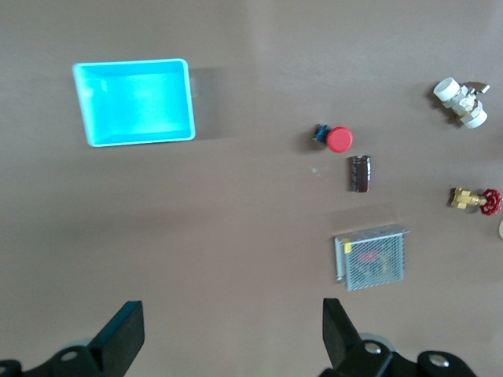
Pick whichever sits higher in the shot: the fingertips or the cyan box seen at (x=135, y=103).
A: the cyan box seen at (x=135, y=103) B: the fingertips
A
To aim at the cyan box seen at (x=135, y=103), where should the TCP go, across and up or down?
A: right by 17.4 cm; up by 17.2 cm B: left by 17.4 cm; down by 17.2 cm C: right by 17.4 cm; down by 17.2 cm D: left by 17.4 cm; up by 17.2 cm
D
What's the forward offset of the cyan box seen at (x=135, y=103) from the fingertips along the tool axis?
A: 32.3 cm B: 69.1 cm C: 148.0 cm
A
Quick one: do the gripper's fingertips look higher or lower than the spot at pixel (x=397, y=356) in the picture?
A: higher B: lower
A
